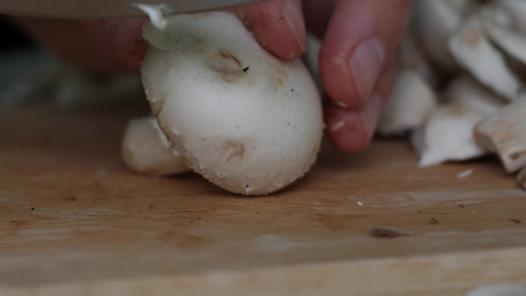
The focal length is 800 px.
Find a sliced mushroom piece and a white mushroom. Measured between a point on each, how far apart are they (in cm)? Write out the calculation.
Sliced mushroom piece: at (447, 136), depth: about 20.4 cm
White mushroom: at (231, 104), depth: about 16.5 cm
Difference in the image plane: about 5.4 cm
Depth difference = 20.4 - 16.5 = 3.9 cm
Straight-line distance = sqrt(difference in the image plane^2 + depth difference^2) = sqrt(5.4^2 + 3.9^2) = 6.7 cm
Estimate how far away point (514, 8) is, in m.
0.214
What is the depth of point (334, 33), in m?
0.185
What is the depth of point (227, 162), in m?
0.168
